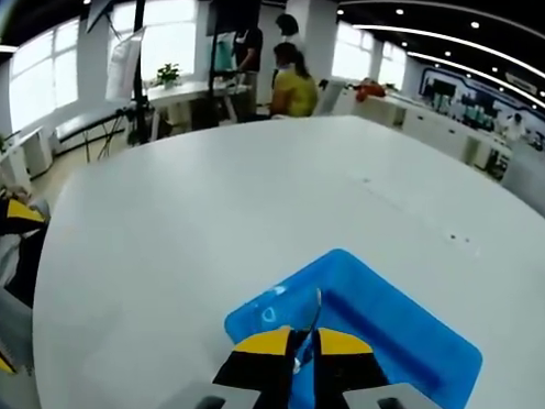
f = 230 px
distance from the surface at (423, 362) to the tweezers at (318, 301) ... 5 inches
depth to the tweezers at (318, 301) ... 8 inches
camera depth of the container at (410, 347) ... 6 inches
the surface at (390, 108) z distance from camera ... 106 inches
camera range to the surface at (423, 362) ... 5 inches
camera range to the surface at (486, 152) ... 100 inches
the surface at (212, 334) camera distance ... 7 inches
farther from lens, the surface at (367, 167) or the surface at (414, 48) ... the surface at (414, 48)
